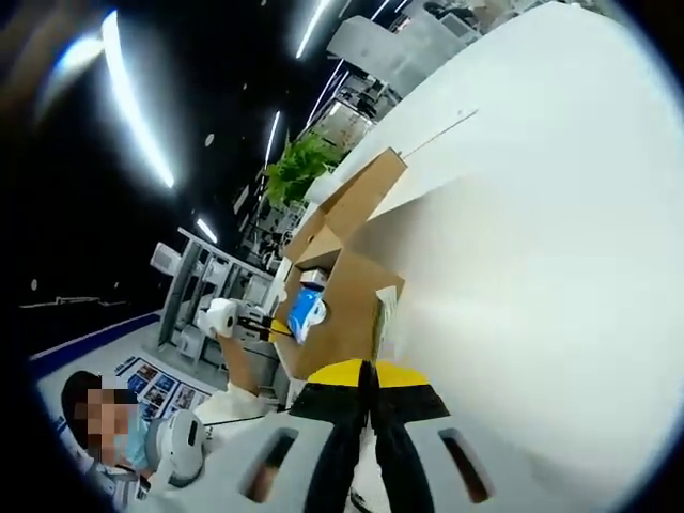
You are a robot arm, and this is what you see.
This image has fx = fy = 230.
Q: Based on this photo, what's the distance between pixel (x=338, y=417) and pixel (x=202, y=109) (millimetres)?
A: 3223 millimetres
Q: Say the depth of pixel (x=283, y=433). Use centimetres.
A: 5.2 centimetres
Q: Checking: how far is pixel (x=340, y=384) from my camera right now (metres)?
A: 0.084 metres
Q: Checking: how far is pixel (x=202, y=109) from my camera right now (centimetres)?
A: 177.7 centimetres
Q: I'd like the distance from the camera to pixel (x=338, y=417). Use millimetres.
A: 63 millimetres
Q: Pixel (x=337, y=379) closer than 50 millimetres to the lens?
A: no
